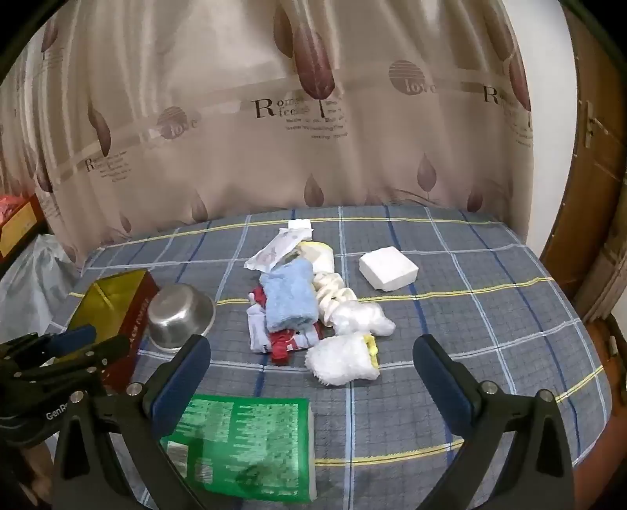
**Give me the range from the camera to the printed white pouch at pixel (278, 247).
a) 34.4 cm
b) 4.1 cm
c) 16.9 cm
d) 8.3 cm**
a

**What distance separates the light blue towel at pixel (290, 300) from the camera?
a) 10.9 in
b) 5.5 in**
a

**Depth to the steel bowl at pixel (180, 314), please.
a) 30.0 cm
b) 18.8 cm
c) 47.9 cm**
a

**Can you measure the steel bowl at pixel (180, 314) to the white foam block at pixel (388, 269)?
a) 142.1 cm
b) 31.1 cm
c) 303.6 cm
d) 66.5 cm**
b

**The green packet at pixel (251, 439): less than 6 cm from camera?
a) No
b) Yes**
a

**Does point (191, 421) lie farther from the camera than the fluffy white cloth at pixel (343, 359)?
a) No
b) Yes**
a

